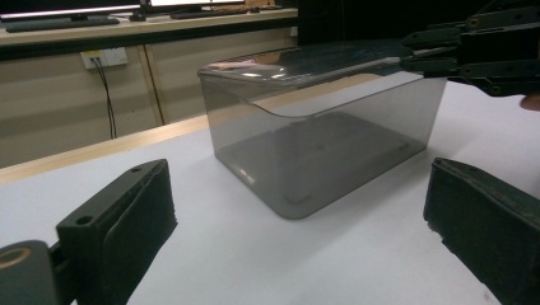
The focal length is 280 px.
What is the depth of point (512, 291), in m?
0.07
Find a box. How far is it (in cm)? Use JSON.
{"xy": [321, 112], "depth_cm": 19.7}
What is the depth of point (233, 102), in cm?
24.3
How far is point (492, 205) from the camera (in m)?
0.07
